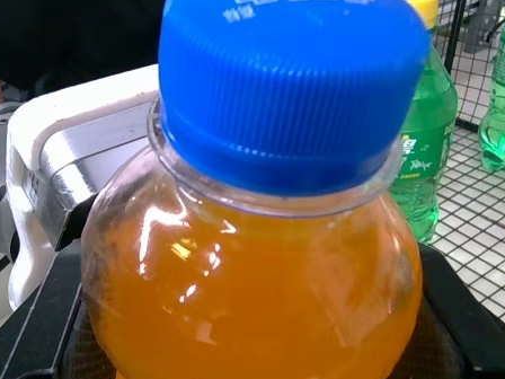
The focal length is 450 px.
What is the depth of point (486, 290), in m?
0.26
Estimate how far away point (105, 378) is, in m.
0.07
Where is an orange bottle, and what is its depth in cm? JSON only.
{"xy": [250, 263], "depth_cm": 5.7}
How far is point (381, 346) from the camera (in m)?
0.06
